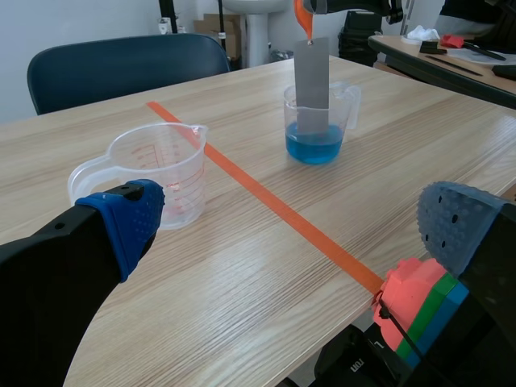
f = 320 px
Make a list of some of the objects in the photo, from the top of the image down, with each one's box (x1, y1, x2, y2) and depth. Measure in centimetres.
- cardboard box: [194, 14, 242, 60], 230.7 cm
- white crumpled tissue: [407, 25, 439, 41], 97.7 cm
- dark blue chair: [27, 34, 230, 114], 64.4 cm
- red cloth: [441, 35, 464, 48], 97.0 cm
- gray rectangular plate: [294, 38, 329, 133], 38.1 cm
- clear plastic measuring cup: [284, 81, 361, 164], 41.2 cm
- orange tape strip: [148, 102, 383, 294], 33.0 cm
- clear plastic measuring cup: [68, 123, 208, 230], 34.5 cm

